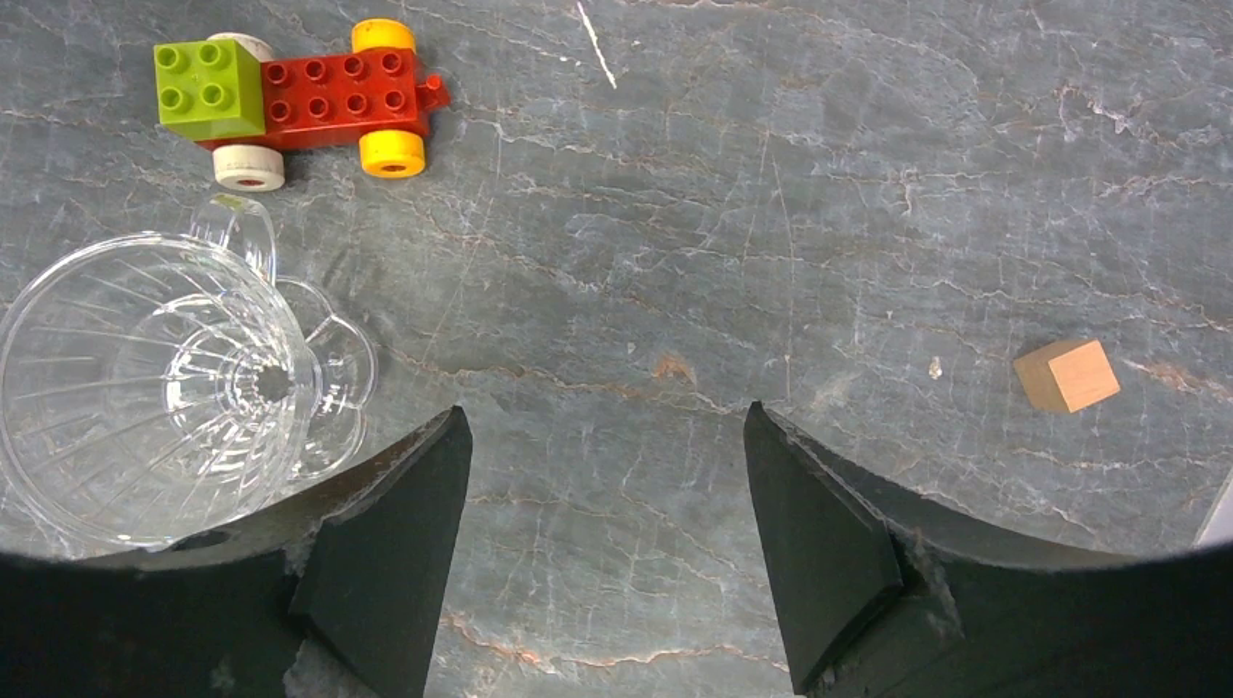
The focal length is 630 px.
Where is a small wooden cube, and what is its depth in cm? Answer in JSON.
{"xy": [1067, 378], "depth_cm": 27.2}
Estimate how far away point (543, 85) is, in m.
0.29
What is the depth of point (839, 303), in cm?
29.5
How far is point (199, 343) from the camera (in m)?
0.29
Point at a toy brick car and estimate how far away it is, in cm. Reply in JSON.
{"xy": [255, 105], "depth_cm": 25.5}
